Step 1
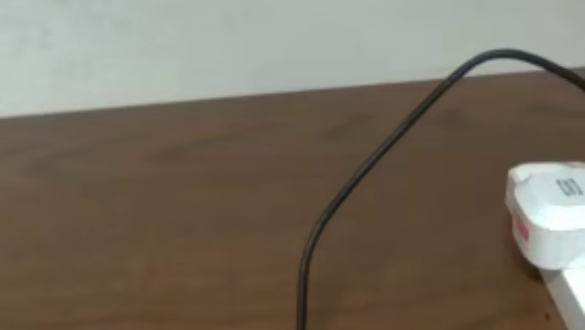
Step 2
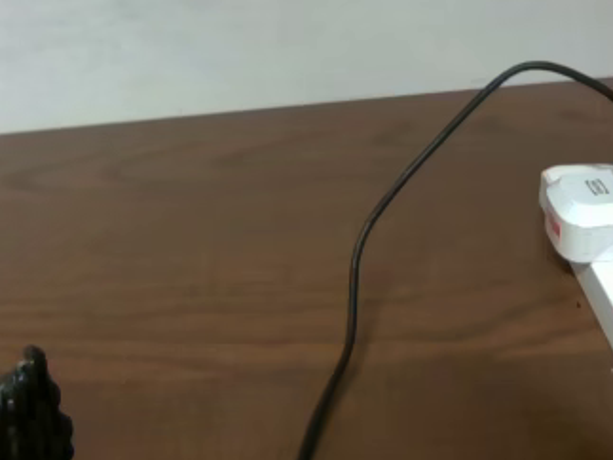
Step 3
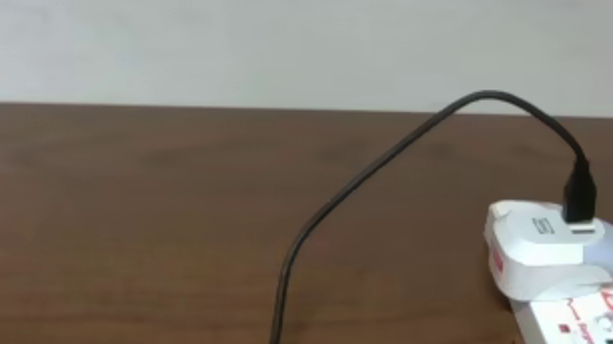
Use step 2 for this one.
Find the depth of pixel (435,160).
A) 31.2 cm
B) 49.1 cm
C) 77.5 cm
B
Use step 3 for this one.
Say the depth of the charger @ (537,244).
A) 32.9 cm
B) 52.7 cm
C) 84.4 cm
A
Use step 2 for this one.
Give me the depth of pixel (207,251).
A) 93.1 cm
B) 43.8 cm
B
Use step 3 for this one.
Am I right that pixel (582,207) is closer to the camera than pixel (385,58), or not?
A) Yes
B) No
A
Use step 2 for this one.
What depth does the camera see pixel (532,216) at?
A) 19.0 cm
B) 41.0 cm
B
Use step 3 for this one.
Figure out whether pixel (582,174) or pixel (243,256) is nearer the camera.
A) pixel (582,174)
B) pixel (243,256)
A
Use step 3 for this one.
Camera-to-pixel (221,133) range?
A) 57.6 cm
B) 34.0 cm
A
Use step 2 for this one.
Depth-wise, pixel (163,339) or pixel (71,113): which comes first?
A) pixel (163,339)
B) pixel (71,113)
A
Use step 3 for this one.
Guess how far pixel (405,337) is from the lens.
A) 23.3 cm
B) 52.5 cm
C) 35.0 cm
C
